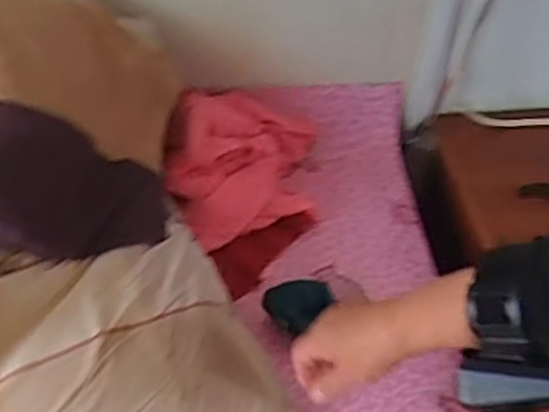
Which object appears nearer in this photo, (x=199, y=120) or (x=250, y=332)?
(x=250, y=332)

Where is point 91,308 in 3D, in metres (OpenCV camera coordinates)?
(-0.165, 0.092, 0.627)

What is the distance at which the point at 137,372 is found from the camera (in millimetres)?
593

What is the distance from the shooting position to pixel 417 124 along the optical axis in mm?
993

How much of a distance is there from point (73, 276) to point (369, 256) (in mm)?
351

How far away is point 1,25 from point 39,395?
354 mm

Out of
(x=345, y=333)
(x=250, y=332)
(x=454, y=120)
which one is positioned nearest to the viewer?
(x=345, y=333)

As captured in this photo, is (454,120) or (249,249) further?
(454,120)

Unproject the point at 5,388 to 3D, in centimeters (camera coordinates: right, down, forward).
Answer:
(-22.2, 15.0, 56.2)

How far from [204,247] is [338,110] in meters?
0.282

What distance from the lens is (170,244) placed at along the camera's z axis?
708 mm

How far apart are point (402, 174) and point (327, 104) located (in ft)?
0.442

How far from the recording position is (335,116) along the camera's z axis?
970 millimetres

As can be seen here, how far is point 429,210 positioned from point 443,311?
0.557 meters

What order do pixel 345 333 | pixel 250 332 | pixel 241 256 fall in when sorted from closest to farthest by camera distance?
pixel 345 333
pixel 250 332
pixel 241 256

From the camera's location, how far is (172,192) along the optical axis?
81.6cm

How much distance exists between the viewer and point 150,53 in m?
0.836

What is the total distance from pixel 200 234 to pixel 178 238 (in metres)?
0.080

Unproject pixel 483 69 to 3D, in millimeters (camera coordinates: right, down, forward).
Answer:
(269, -175, 971)

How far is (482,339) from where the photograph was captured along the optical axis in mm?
480

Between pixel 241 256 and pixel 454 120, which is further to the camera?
pixel 454 120

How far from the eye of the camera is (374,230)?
0.874 metres

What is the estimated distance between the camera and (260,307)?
29.56 inches
